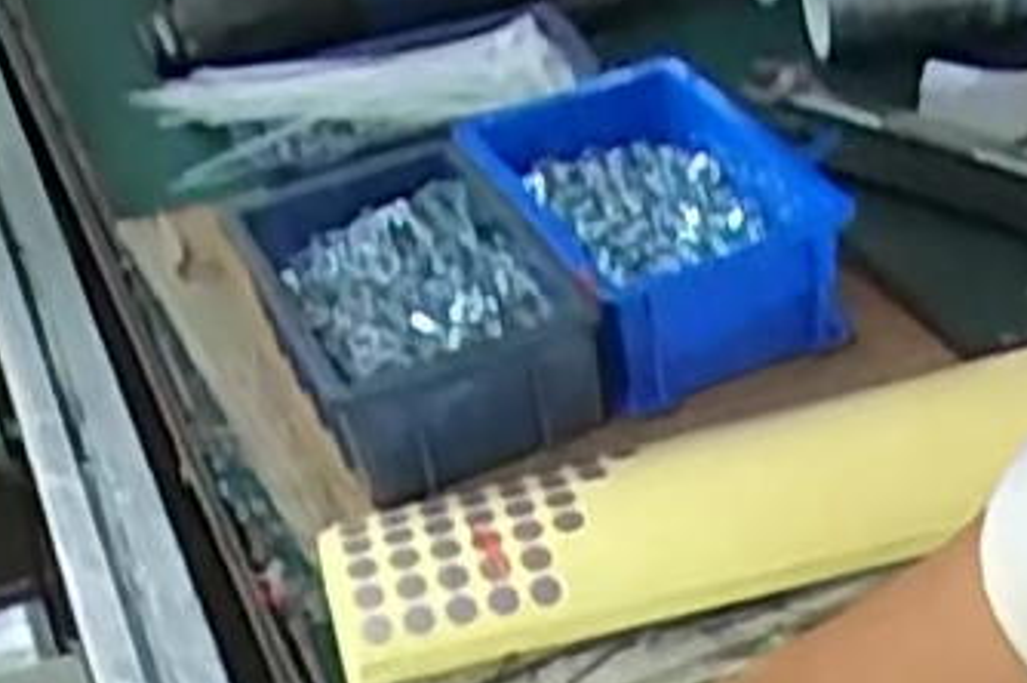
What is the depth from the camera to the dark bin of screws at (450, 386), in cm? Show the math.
Edges: (368, 161), (491, 468)
Physical span across the view ≈ 11.9 cm
Span in the image = sqrt((491 - 368)^2 + (468 - 161)^2) = 331 px
Focal length ≈ 1870 px
Depth = focal length * physical span / span in the image = 1870 * 11.9 / 331 = 67.2 cm
